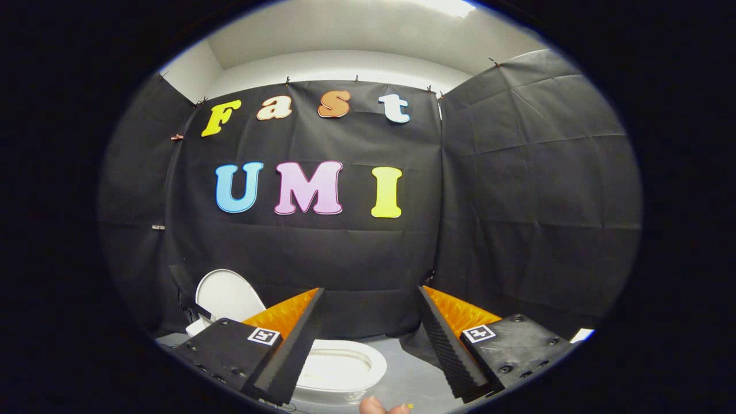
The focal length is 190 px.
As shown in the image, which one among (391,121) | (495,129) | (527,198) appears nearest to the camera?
(527,198)

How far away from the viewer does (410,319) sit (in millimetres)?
1042

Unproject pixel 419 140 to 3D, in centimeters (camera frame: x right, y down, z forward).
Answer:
(28.6, -49.7, 105.1)

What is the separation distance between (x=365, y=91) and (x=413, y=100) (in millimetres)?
337

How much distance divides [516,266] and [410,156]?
879mm

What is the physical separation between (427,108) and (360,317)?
1.661 m

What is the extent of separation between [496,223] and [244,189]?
131.9 centimetres

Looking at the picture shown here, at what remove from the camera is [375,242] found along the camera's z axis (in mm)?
976

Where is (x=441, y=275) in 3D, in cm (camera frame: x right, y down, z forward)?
(41.1, 45.3, 100.3)

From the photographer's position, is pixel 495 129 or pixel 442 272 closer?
pixel 495 129

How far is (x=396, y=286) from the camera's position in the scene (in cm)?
100.3

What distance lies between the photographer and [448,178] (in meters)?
1.020

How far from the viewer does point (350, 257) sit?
3.131ft

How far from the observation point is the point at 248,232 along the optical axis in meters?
0.858

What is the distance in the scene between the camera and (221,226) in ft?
2.668

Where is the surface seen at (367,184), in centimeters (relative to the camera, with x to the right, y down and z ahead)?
(-3.3, -15.1, 97.5)

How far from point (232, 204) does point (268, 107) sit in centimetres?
73.3

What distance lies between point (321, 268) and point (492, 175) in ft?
3.395

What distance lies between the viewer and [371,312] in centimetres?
98.1

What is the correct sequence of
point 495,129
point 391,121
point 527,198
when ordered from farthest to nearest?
point 391,121 → point 495,129 → point 527,198

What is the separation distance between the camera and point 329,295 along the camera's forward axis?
0.935m

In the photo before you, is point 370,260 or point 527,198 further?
point 370,260

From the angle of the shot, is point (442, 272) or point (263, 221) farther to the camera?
point (442, 272)
